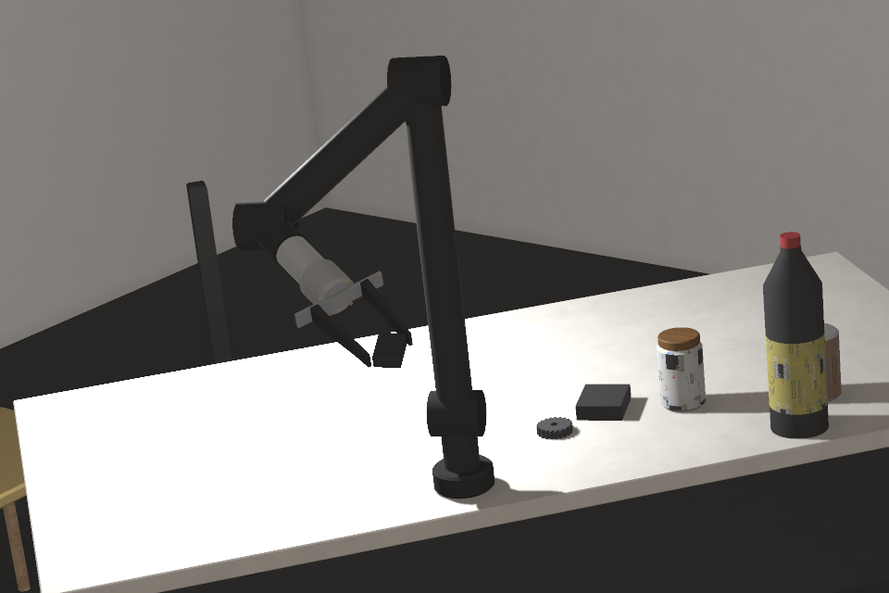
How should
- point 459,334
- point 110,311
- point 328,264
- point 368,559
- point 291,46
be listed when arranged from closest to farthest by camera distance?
point 328,264
point 459,334
point 368,559
point 110,311
point 291,46

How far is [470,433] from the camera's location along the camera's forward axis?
3.215m

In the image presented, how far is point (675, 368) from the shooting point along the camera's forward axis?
3.426 m

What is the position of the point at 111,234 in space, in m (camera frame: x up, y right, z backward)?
(0.196, -1.062, -7.000)

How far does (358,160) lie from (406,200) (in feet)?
14.460

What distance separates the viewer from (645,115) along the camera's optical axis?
6.670 metres

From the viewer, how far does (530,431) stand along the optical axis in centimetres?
344.7

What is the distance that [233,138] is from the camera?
734.7 centimetres

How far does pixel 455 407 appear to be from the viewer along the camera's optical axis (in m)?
3.208

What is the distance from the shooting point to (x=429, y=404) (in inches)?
126.69

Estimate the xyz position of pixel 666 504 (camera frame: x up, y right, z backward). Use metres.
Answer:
(-0.497, 0.531, -5.248)

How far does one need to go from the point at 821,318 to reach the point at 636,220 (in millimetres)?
3565

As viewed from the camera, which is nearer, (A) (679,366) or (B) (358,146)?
(B) (358,146)

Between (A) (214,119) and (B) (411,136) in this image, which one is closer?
(B) (411,136)

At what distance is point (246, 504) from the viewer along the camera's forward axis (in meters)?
3.300

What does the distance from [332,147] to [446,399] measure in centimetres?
42.2

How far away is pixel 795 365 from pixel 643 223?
3.556 m
